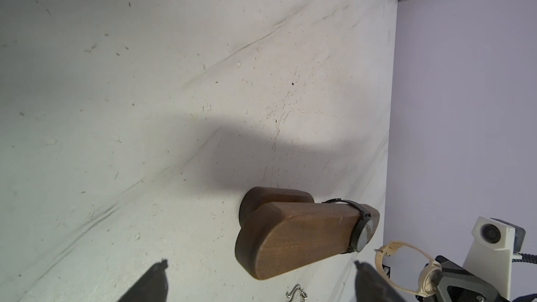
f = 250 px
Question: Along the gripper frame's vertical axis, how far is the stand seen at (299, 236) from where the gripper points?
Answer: 63mm down

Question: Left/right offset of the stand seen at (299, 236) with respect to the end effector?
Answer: 27mm to the right

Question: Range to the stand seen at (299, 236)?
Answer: approx. 192mm

